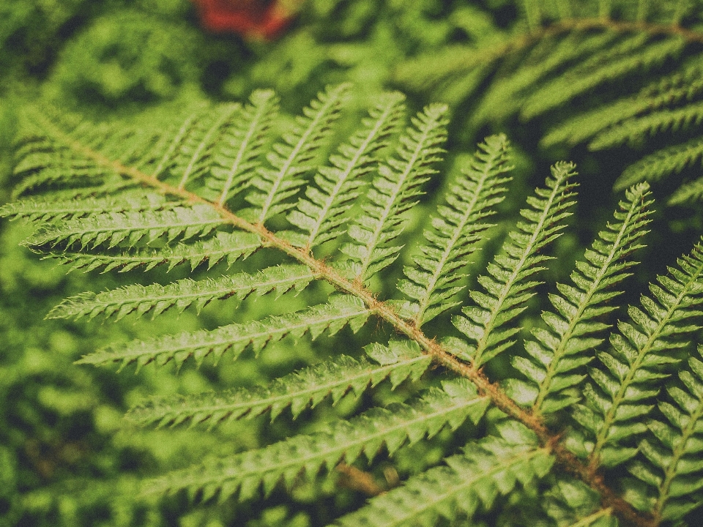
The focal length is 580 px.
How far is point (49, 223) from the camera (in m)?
0.163
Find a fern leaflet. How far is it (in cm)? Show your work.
Position in the image: (329, 445)
Edge pixels: (148, 489), (485, 398)
Size in pixels = √((485 − 148)² + (489 − 398)²) = 349 px
Physical size ≈ 9.0 cm
Distance = focal length × physical size / size in pixels = 580 × 9.0 / 349 = 15.0 cm
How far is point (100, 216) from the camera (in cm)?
16.6
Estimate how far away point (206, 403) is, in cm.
15.2
